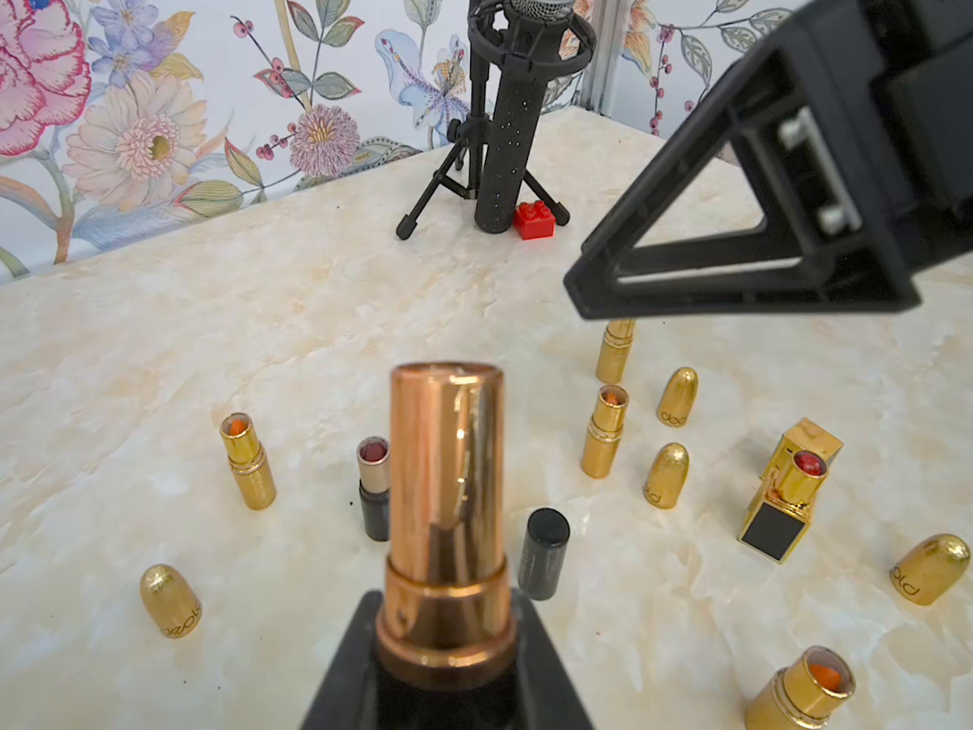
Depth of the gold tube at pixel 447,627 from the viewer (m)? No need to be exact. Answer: 0.07m.
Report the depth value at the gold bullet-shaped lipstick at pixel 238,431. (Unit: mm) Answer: It's roughly 275mm from the lens.
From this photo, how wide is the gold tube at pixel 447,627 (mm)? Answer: My estimate is 15mm.
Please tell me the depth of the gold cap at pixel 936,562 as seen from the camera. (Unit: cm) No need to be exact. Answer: Roughly 25cm.
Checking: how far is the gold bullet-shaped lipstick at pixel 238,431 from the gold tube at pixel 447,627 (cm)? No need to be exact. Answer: Just about 23cm.
